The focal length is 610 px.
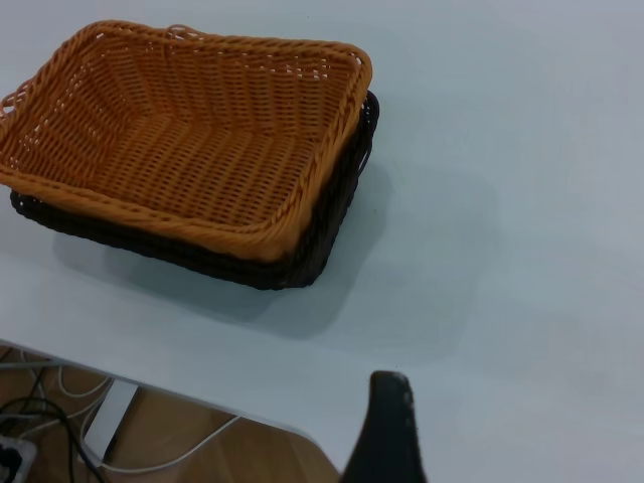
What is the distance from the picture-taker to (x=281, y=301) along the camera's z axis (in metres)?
0.542

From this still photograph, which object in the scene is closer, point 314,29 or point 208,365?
point 208,365

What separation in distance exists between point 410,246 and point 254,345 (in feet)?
0.537

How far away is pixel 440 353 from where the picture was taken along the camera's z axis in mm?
494

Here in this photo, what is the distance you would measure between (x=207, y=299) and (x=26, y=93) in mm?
242

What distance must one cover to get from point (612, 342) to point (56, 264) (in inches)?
19.81

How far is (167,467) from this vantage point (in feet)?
4.166

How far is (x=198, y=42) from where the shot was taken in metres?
0.548

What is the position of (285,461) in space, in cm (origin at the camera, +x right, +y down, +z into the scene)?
(-6.3, 43.0, 123.2)

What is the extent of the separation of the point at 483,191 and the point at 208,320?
10.88 inches

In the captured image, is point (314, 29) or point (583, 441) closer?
point (583, 441)

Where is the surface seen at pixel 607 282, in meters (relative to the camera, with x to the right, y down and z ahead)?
(0.236, 0.029, 0.501)

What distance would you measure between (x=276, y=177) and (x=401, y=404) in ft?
1.545

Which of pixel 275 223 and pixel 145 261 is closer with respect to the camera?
pixel 275 223

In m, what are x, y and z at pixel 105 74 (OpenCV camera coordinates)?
(-0.206, -0.168, 0.602)

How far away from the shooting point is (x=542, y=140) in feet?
1.919

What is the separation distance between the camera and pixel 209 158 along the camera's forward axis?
1.952ft

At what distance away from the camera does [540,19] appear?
2.194 feet

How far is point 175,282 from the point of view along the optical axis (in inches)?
22.49

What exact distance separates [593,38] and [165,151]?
0.455 metres

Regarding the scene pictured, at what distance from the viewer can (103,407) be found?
1355 millimetres
